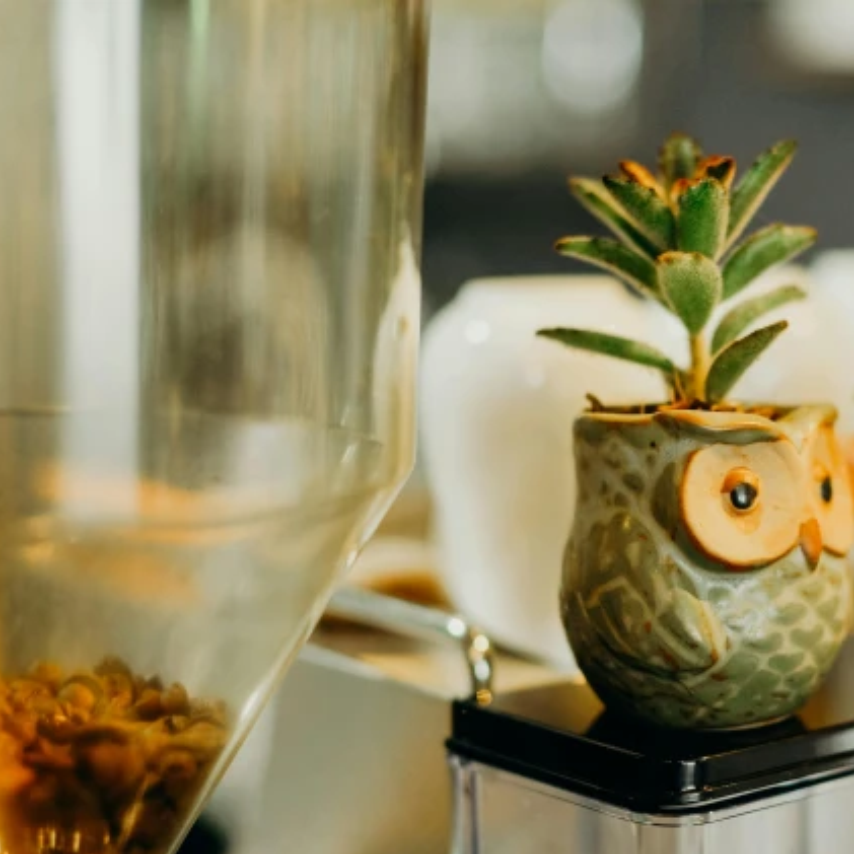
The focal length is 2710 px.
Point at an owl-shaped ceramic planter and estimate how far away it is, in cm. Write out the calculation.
Pixel: (706, 560)
Opposite edges: (690, 727), (723, 414)
Span in the image = √((723 - 690)² + (727 - 414)²) = 315 px
Physical span ≈ 7.3 cm
Distance = focal length × physical span / span in the image = 2710 × 7.3 / 315 = 62.8 cm
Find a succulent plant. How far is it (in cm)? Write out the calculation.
Pixel: (690, 260)
Opposite edges: (678, 134), (704, 406)
Span in the image = √((704 - 678)² + (406 - 134)²) = 273 px
Physical span ≈ 6.4 cm
Distance = focal length × physical span / span in the image = 2710 × 6.4 / 273 = 63.5 cm
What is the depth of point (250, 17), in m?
0.57
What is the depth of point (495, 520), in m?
0.72
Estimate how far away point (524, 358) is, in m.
0.72
